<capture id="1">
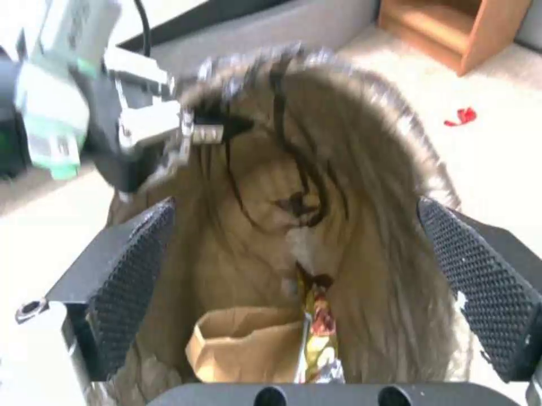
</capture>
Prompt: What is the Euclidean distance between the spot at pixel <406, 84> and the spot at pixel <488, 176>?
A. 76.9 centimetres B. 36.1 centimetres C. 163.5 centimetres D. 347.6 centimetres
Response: B.

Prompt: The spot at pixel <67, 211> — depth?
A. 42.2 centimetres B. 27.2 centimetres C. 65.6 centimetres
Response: C.

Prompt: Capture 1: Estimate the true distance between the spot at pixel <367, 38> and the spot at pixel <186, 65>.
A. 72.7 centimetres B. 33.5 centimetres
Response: A.

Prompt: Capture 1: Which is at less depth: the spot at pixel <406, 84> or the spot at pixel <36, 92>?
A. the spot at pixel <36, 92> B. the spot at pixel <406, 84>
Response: A.

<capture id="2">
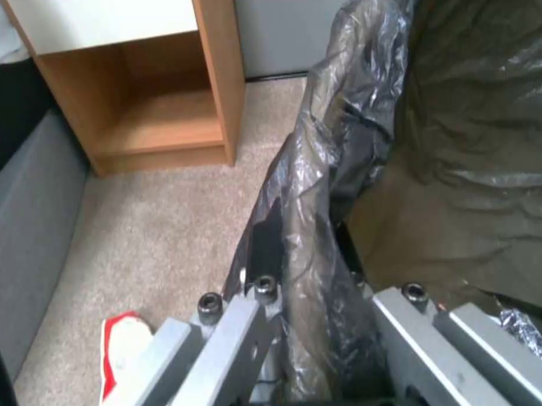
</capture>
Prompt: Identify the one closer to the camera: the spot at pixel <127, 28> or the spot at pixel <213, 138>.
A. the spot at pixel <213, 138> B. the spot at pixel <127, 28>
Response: B.

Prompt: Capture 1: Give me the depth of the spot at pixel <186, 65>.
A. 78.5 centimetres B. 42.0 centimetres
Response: A.

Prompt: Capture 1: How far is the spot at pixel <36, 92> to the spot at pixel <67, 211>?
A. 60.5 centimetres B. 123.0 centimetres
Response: A.

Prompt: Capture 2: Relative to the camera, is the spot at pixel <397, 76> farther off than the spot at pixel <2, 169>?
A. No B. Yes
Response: A.

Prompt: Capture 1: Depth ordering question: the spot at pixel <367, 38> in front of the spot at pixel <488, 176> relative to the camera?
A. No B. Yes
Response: A.

